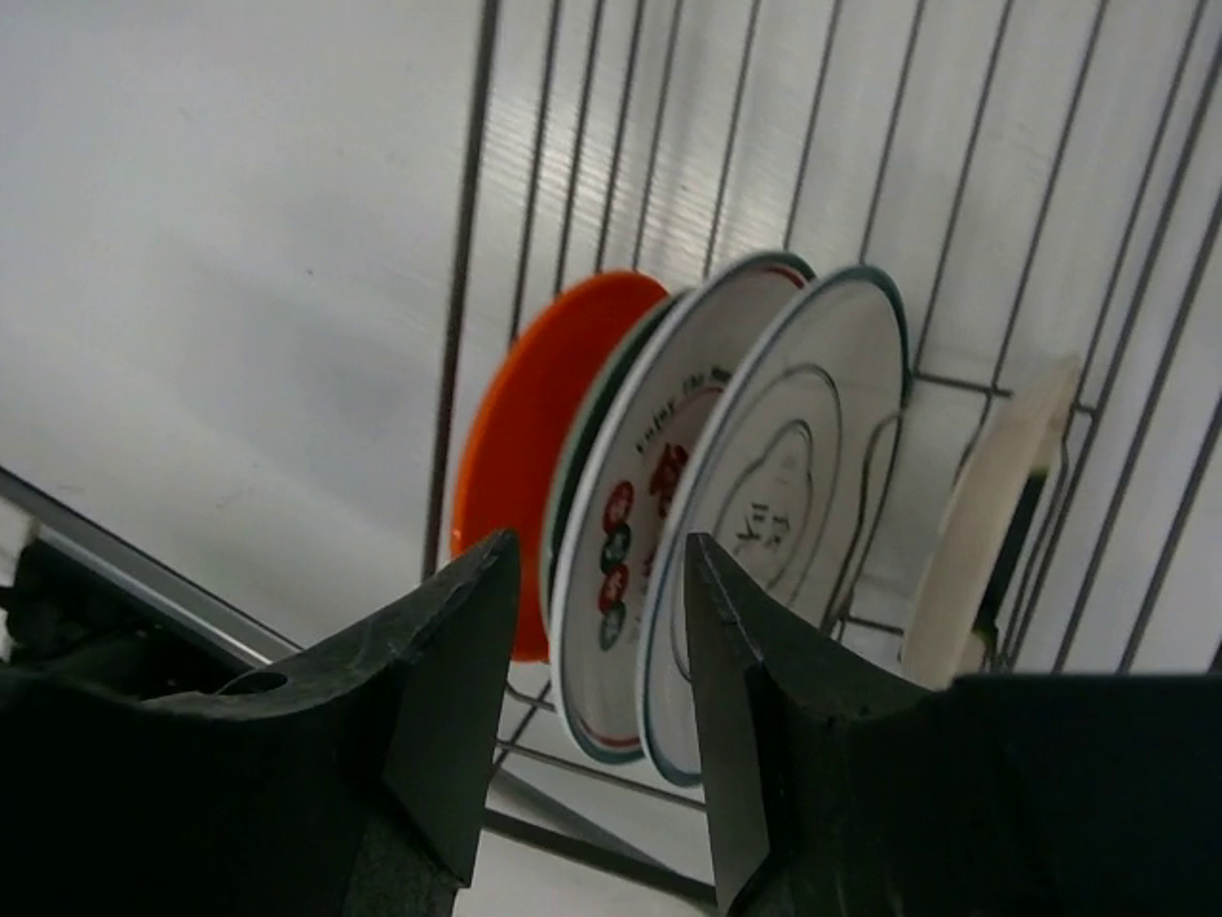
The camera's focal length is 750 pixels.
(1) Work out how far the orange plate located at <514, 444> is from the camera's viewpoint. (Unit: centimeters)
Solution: Around 22.9 centimeters
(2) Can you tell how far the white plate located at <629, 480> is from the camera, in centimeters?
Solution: Around 21.1 centimeters
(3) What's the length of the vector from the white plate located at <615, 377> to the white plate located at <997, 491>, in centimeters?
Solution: Around 11.3 centimeters
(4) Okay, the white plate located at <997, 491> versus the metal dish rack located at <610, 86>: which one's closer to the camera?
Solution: The white plate
